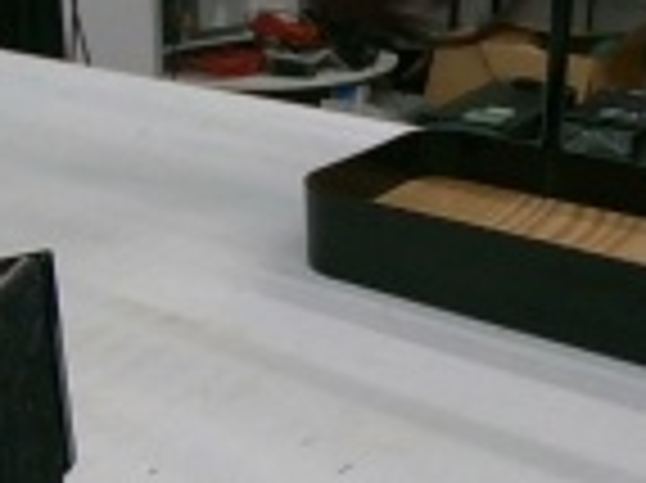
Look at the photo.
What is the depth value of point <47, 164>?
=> about 45.1 cm
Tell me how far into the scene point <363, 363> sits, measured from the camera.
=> about 27.8 cm
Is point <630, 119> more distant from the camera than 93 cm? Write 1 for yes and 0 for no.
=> 1
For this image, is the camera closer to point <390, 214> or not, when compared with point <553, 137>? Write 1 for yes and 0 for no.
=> 1
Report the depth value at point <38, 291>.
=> about 9.7 cm
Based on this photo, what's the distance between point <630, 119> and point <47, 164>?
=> about 150.7 cm
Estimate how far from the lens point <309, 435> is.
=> about 24.3 cm
